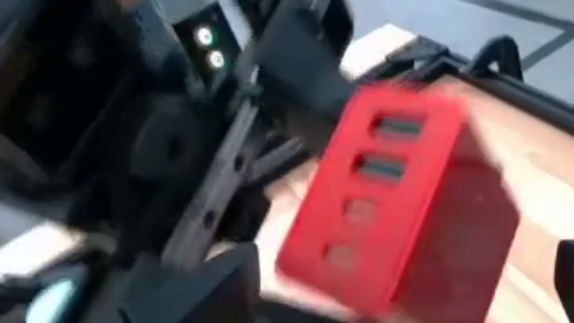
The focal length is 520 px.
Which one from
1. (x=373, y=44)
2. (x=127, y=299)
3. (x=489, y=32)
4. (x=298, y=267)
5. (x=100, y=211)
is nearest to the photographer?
(x=298, y=267)

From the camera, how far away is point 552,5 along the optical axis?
2.25 meters

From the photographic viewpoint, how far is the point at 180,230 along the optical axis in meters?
0.16

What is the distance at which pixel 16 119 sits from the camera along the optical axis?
126mm

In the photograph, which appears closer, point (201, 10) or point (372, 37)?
point (372, 37)

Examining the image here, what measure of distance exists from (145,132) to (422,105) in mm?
81

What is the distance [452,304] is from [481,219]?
0.062 feet

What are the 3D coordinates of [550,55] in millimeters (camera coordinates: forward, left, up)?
(1991, -1064, 432)

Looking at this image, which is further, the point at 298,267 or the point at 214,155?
the point at 214,155

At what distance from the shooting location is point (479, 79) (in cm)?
58.1

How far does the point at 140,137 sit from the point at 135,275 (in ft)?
0.13

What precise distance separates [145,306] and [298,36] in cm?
9.9

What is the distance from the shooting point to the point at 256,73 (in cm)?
17.0

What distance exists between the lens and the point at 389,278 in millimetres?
90

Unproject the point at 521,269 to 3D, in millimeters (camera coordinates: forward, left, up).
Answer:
(391, -187, -86)

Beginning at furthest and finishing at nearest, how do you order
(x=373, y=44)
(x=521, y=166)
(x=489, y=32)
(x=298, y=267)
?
(x=489, y=32) > (x=373, y=44) > (x=521, y=166) > (x=298, y=267)

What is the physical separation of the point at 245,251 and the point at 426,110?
4.5 centimetres

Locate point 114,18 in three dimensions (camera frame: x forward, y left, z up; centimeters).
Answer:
(14.6, 4.4, 3.7)

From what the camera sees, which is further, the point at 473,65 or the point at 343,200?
the point at 473,65

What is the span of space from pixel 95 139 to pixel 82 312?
0.05 m

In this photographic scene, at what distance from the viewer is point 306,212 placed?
10.7cm

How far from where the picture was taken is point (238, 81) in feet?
0.56

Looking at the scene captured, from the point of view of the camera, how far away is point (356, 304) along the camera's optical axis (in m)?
0.09
